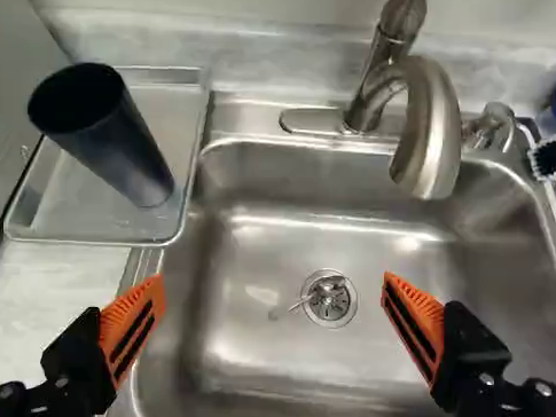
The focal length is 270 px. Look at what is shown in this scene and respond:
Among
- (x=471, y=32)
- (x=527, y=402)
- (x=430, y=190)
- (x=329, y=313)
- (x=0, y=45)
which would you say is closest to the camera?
(x=527, y=402)

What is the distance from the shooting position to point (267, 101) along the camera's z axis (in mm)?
488

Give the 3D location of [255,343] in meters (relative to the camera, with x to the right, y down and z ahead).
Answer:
(-0.043, 0.253, 0.506)

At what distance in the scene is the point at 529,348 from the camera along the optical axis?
0.394 m

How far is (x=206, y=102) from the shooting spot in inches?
17.92

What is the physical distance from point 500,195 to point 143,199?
0.556m

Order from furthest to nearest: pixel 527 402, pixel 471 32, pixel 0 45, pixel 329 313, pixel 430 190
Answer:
pixel 329 313 → pixel 471 32 → pixel 0 45 → pixel 430 190 → pixel 527 402

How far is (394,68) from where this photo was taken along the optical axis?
28.5 cm

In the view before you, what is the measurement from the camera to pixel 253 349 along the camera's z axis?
1.641 feet

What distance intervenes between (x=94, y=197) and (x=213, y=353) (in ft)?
1.078

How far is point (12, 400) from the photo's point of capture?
0.305ft

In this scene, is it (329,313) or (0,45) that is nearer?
(0,45)

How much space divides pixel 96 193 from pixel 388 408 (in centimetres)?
57.9

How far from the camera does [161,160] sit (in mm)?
342

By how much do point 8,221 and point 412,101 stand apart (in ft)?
1.580

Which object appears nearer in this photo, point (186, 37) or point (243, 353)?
point (186, 37)

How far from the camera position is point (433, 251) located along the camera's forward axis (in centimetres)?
58.9

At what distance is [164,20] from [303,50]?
0.723 ft

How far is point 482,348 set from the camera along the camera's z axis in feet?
0.355

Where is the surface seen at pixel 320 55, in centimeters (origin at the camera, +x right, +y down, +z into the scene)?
(6.8, -24.5, 45.1)

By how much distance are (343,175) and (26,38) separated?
51.2cm

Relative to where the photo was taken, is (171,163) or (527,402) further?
(171,163)

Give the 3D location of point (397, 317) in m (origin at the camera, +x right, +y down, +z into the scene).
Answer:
(0.070, 0.064, 0.160)
